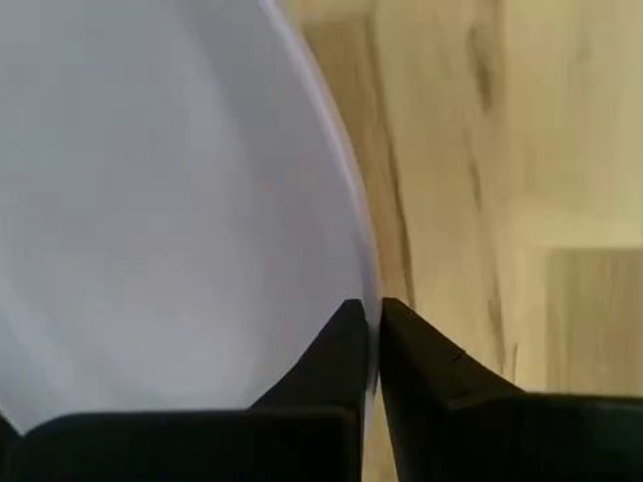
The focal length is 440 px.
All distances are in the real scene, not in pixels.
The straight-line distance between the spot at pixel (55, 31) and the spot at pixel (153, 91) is 0.05 meters.
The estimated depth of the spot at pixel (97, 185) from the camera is 0.18 meters.
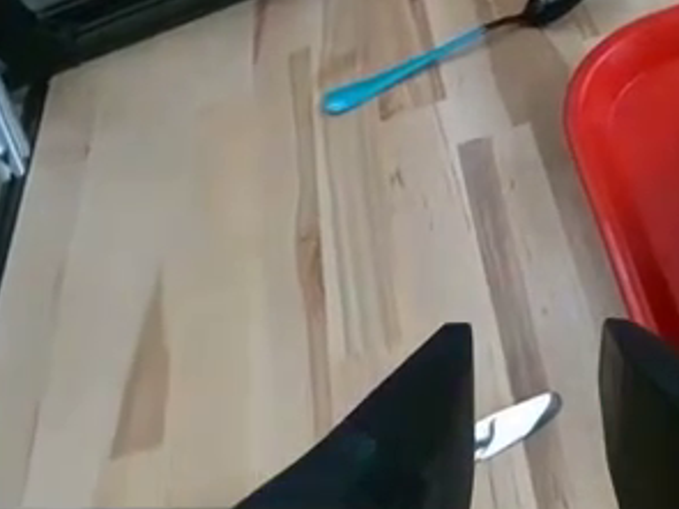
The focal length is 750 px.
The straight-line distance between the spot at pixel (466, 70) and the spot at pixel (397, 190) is 0.10 meters.
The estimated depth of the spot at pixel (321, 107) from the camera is 0.50 meters.
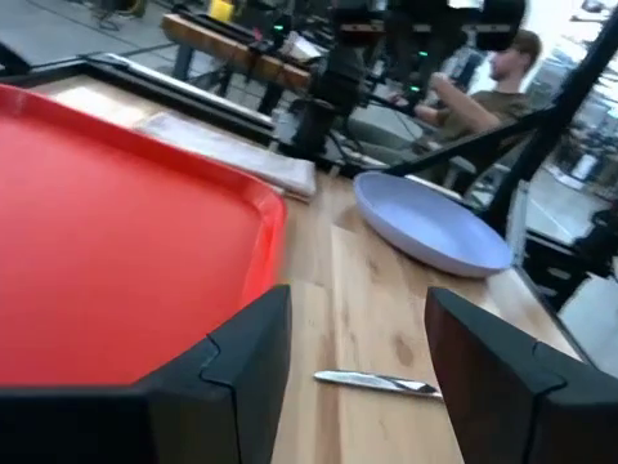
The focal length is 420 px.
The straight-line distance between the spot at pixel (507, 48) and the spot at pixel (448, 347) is 0.44 meters.
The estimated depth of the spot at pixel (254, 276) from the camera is 0.36 meters.
